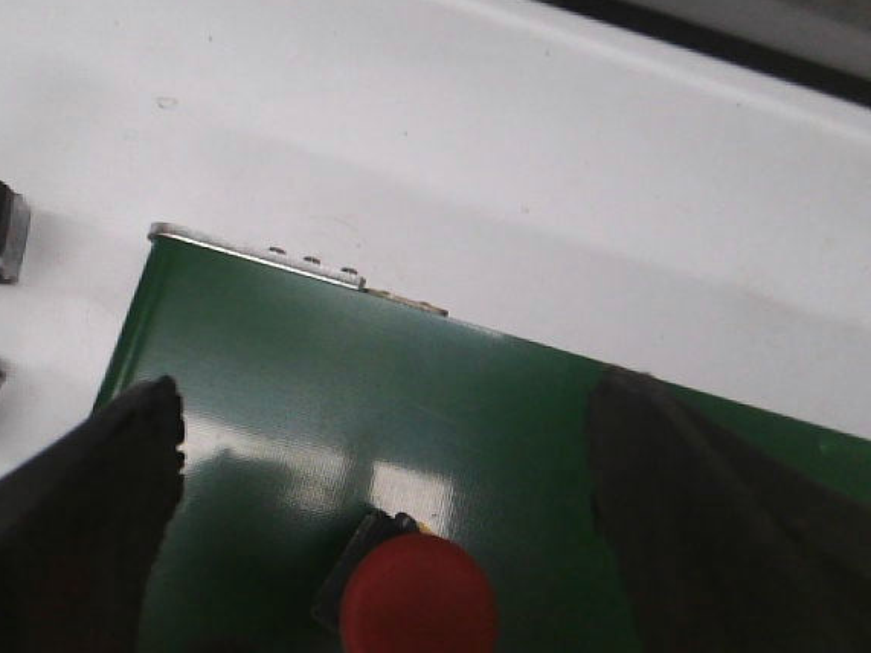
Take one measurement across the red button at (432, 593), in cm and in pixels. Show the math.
True span ≈ 3.5 cm
Opposite edges: (345, 593), (491, 593)
Apparent span = 491 − 345 = 146 px
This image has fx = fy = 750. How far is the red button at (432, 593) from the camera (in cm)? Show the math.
Depth = focal length × true span ÷ apparent span = 750 × 3.5 ÷ 146 = 18.0 cm
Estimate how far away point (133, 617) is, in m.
0.099
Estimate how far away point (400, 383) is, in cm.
26.7
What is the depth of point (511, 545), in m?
0.258
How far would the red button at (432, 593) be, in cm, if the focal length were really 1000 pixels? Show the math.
Depth = focal length × true span ÷ apparent span = 1000 × 3.5 ÷ 146 = 24.0 cm
